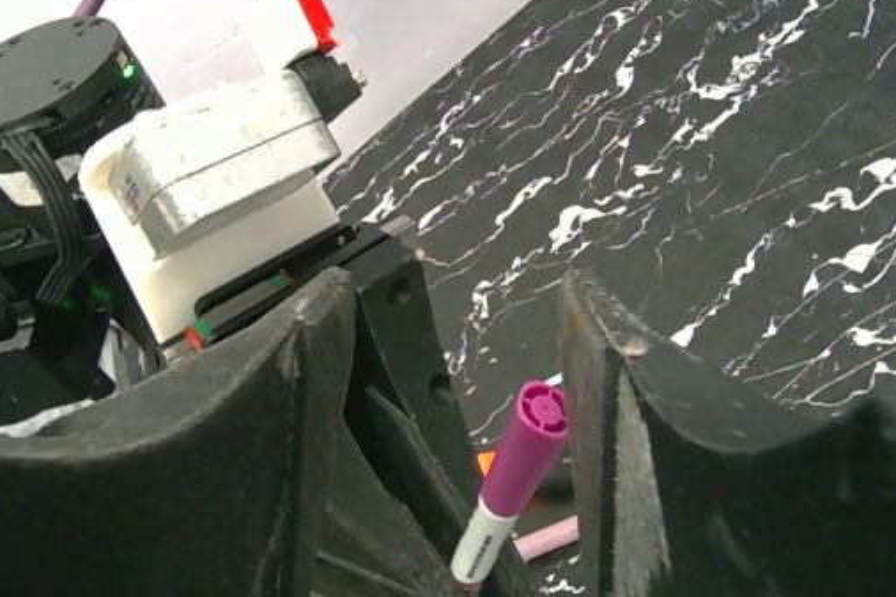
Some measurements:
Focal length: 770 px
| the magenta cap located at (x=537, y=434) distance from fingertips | 1.3 inches |
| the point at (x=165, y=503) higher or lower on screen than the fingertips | lower |
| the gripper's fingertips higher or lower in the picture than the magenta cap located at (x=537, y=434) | higher |
